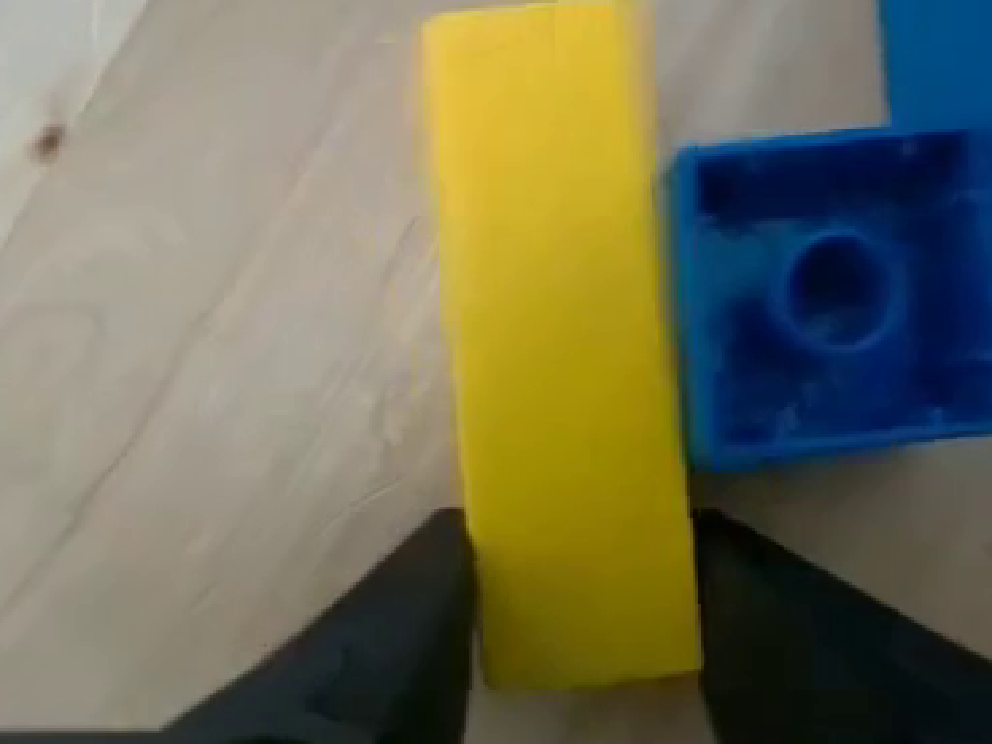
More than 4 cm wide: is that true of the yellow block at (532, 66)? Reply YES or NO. NO
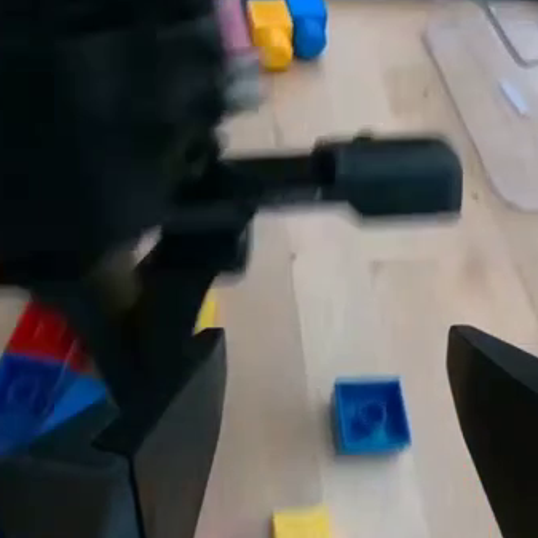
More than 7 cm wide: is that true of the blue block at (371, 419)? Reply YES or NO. NO
